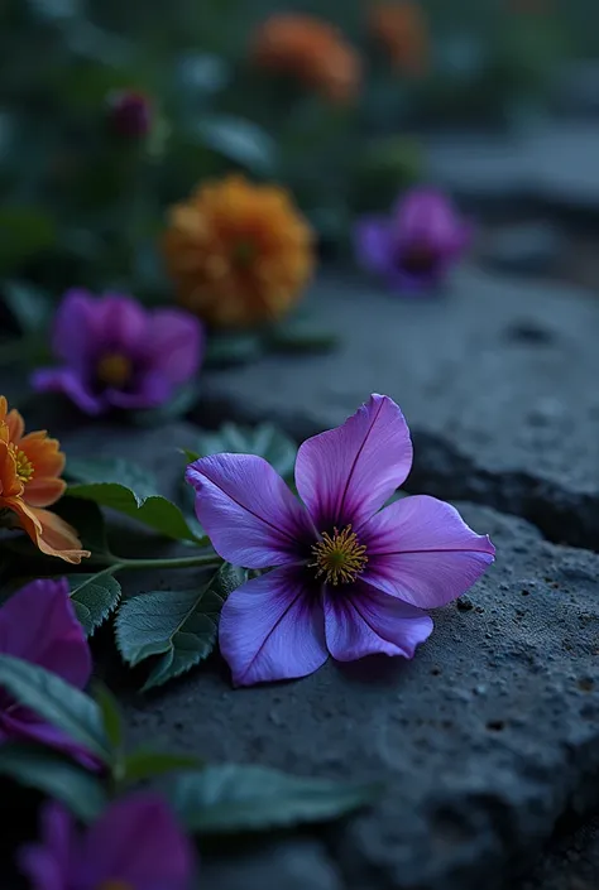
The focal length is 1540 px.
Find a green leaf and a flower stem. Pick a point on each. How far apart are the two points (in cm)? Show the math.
Green leaf: at (259, 799), depth ≈ 32.1 cm
Flower stem: at (161, 563), depth ≈ 40.1 cm
Difference across the image ≈ 5.1 cm
Depth difference = 40.1 − 32.1 = 8.0 cm
Straight-line distance = √(difference across the image² + depth difference²) = √(5.1² + 8.0²) = 9.5 cm
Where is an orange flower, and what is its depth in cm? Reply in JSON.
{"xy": [238, 253], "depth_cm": 56.8}
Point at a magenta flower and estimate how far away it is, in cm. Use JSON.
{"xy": [332, 549], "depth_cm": 37.9}
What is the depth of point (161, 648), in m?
0.37
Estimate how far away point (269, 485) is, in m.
0.38
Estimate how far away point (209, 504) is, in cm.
36.8
